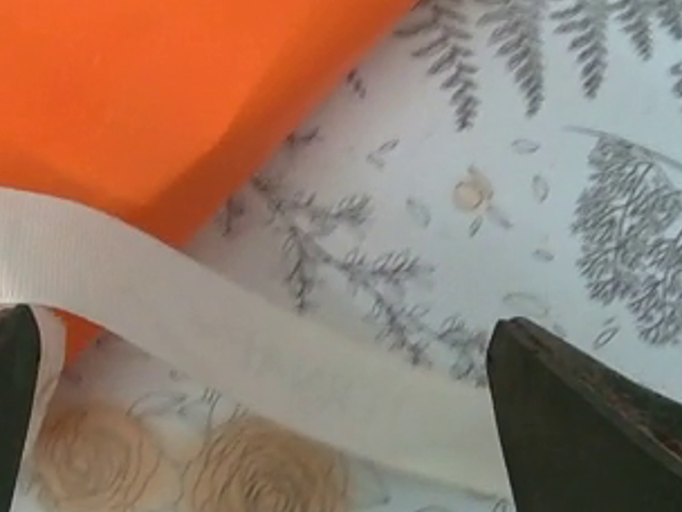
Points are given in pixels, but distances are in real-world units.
The distance separating point (102,221) and point (265,194) is roughly 0.06 m.
For point (196,117) versus point (265,194), the deeper object is point (265,194).
Point (660,472) sits 0.09 m from the camera.
Point (102,221) sits 0.18 m from the camera.
Point (445,28) has a depth from the camera of 0.25 m.
For point (380,178) versus point (12,133), the deeper object is point (380,178).
